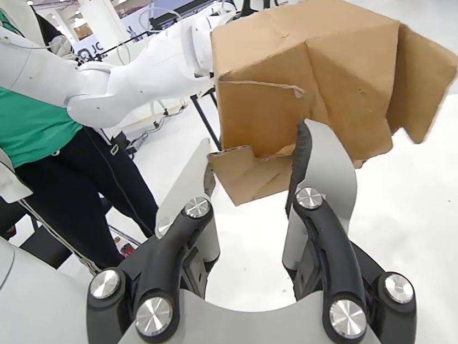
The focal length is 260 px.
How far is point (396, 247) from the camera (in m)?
0.340
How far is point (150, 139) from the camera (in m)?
3.203
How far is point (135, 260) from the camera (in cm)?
8.2
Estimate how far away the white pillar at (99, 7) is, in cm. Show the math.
Actual size ~ 56.5 cm
Edges: (81, 16), (110, 2)
Apparent size = sqrt((110 - 81)**2 + (16 - 2)**2) = 32 px
Distance from the camera = focal length * actual size / apparent size = 260 * 56.5 / 32 = 459.1 cm
